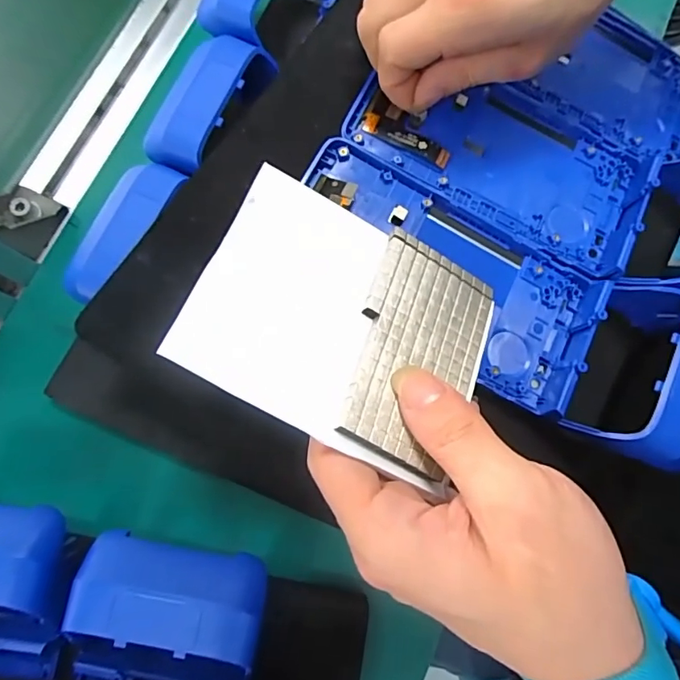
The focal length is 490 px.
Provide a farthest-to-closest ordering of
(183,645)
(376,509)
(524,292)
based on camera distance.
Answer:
(524,292) → (183,645) → (376,509)

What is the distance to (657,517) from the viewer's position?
0.240 metres

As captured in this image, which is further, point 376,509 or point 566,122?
point 566,122

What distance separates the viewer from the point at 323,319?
188 millimetres

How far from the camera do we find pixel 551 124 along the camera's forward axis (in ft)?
0.941

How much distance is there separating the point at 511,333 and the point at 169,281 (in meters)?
0.171

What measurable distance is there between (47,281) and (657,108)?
15.16 inches

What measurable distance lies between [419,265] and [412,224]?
0.056 meters

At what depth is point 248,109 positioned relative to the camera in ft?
0.859

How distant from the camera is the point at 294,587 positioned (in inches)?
10.19

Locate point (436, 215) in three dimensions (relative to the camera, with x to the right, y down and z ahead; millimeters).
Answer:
(51, -66, 261)

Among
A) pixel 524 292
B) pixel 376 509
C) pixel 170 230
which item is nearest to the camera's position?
pixel 376 509

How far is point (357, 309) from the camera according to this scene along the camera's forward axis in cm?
19.4

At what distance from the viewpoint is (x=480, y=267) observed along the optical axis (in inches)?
10.34

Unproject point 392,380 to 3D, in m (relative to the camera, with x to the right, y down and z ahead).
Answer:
(0.020, 0.015, 0.188)

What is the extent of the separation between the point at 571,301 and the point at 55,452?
0.295m

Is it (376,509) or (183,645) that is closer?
(376,509)

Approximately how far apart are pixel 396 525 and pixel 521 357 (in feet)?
0.425

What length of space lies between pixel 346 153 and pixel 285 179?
0.066 metres

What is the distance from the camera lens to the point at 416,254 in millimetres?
209

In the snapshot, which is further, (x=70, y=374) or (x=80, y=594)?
(x=70, y=374)

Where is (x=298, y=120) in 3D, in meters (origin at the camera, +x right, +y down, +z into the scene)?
(-0.022, -0.119, 0.266)

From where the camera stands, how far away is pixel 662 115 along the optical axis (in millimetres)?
303
